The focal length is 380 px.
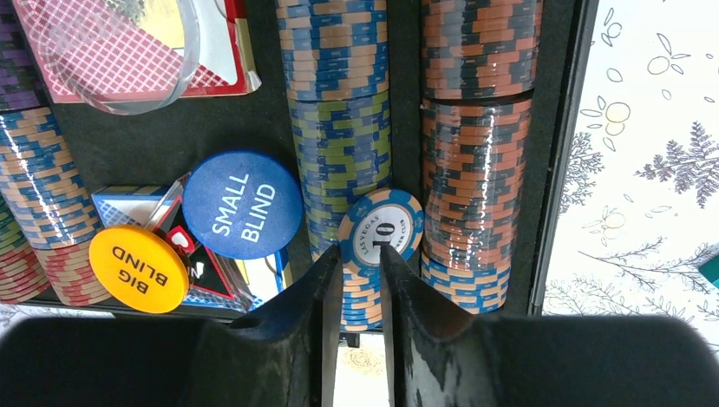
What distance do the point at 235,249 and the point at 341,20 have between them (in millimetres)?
101

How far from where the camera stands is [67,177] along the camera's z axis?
180 mm

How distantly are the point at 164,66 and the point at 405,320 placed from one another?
0.417 feet

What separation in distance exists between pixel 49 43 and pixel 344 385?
0.280 metres

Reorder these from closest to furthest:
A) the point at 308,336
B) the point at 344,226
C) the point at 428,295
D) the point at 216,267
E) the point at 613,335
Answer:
the point at 613,335 → the point at 308,336 → the point at 428,295 → the point at 344,226 → the point at 216,267

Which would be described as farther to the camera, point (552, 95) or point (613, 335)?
point (552, 95)

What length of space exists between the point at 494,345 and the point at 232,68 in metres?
0.137

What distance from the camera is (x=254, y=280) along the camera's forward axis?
17.8cm

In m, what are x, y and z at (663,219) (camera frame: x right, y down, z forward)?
(0.162, 0.009, 0.196)

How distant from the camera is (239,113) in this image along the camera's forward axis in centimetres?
15.5

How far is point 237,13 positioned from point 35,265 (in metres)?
0.196

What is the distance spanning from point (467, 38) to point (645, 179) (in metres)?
0.140

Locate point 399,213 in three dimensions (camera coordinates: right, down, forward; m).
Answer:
(0.016, 0.004, 0.147)

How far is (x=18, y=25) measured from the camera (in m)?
0.157

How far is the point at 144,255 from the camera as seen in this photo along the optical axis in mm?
169

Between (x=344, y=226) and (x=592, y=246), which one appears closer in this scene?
(x=344, y=226)

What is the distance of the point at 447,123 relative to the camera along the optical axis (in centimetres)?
12.9

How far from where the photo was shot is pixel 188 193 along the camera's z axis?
151 millimetres

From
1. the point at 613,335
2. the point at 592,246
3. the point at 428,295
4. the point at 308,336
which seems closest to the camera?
the point at 613,335

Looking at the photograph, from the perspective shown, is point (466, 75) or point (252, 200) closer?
point (466, 75)

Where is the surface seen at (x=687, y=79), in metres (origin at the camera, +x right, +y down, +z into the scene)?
(0.148, -0.056, 0.167)

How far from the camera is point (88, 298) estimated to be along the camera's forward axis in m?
0.203

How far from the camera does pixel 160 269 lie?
17.1 cm
